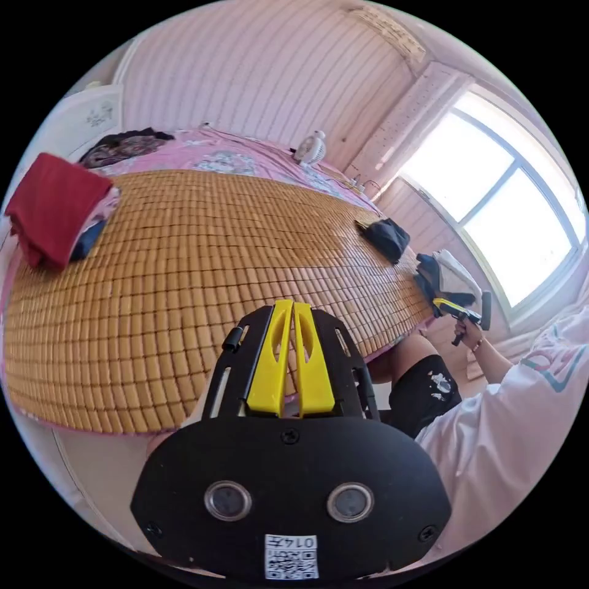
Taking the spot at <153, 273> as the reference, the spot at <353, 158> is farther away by 1340 mm.
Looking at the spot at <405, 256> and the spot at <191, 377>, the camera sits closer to the spot at <191, 377>.
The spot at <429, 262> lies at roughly 689 mm from the camera.
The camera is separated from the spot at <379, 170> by 1397 mm.
